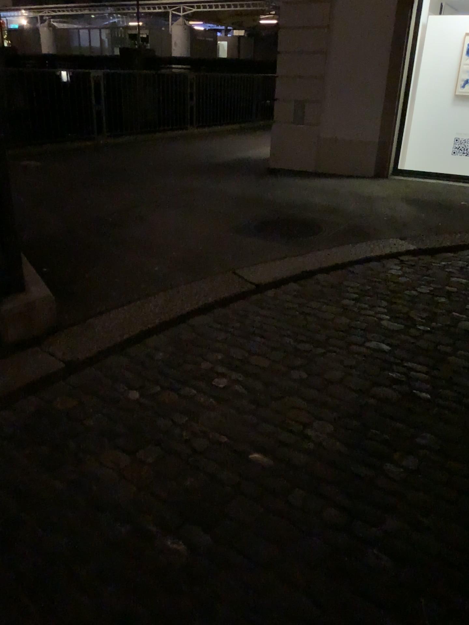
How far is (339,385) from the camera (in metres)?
2.40

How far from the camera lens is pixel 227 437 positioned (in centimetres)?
208

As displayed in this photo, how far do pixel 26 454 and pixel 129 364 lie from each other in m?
0.74

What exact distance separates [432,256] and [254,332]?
1.90 m

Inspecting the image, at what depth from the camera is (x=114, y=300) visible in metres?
3.18

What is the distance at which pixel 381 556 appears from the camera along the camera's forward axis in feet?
5.05

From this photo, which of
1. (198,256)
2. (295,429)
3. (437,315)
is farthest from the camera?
(198,256)

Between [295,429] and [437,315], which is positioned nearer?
[295,429]

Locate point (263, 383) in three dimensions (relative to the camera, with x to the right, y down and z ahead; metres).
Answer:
(0.14, 0.37, 2.44)

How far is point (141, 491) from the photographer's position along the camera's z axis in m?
1.80

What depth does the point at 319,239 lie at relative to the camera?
437 centimetres

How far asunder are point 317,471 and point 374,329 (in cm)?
124

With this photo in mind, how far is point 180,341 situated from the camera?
2836 mm

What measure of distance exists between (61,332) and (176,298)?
765mm

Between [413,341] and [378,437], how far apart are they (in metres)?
0.88

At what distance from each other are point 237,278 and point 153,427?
1.64 meters

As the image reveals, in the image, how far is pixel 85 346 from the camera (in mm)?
2701

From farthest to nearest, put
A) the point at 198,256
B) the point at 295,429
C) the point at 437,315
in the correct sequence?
1. the point at 198,256
2. the point at 437,315
3. the point at 295,429

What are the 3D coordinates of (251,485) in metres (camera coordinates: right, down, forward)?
(0.06, 0.63, 1.82)

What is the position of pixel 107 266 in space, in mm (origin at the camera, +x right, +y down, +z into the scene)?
(-883, -277, 3633)

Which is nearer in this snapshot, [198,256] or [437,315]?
[437,315]

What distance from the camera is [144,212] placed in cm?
481
